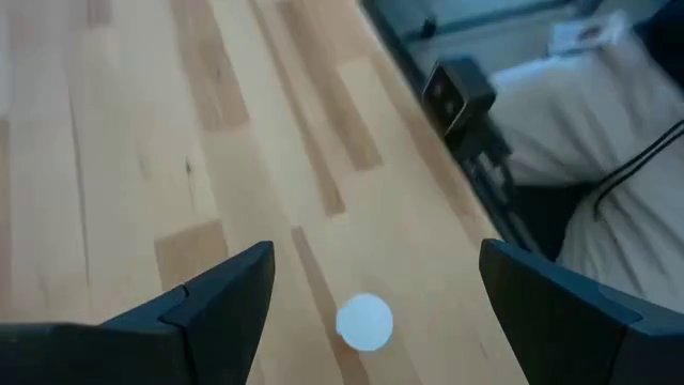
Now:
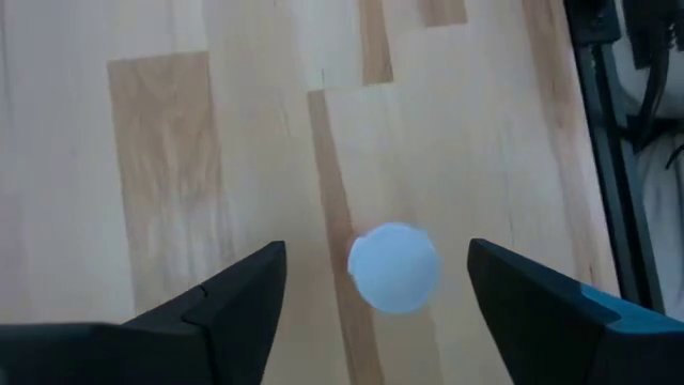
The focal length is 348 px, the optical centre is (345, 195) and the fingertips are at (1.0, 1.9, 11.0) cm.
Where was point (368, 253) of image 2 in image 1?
[347, 314]
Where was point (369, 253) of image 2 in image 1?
[347, 314]
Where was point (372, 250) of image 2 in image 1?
[349, 312]
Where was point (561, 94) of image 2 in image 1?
[459, 193]
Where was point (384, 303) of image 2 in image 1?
[363, 343]
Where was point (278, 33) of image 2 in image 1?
[265, 197]
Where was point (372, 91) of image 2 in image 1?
[333, 219]
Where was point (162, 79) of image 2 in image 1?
[192, 245]
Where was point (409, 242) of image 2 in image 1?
[371, 301]
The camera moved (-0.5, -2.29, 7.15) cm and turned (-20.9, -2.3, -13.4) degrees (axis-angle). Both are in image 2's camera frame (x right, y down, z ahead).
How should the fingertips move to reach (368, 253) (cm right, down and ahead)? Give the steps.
In image 1: (347, 314)
Lens distortion: small
With the camera's turn undone = (347, 314) rotated by (20.9, 2.3, 13.4) degrees = (349, 183)
Parallax in y = 183 - 253 = -70 px
Pixels from centre = 183 - 195 = -12 px
Depth = (focal length * move down - pixels from centre * move ahead) / parallax = (348 * (-2.29) - (-12) * 7.15) / (-70) = (-796.92 - (-85.8)) / (-70) = -711.12 / (-70) = 10.2 cm
Right of the camera = (x - centre x) * depth / focal length = (368 - 345) * 10.2 / 348 = 0.7 cm
Down from the camera = (y - centre y) * depth / focal length = (253 - 195) * 10.2 / 348 = 1.7 cm
Offset = (right, down, depth) - fingertips = (0.7, 1.7, 10.2) - (1.0, 1.9, 11.0) = (-0.3, -0.2, -0.8) cm
Between the fingers? yes
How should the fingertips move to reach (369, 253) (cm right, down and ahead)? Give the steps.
In image 1: (347, 314)
Lens distortion: small
With the camera's turn undone = (347, 314) rotated by (20.9, 2.3, 13.4) degrees = (349, 183)
Parallax in y = 183 - 253 = -70 px
Pixels from centre = 183 - 195 = -12 px
Depth = (focal length * move down - pixels from centre * move ahead) / parallax = (348 * (-2.29) - (-12) * 7.15) / (-70) = (-796.92 - (-85.8)) / (-70) = -711.12 / (-70) = 10.2 cm
Right of the camera = (x - centre x) * depth / focal length = (369 - 345) * 10.2 / 348 = 0.7 cm
Down from the camera = (y - centre y) * depth / focal length = (253 - 195) * 10.2 / 348 = 1.7 cm
Offset = (right, down, depth) - fingertips = (0.7, 1.7, 10.2) - (1.0, 1.9, 11.0) = (-0.3, -0.2, -0.8) cm
Between the fingers? yes
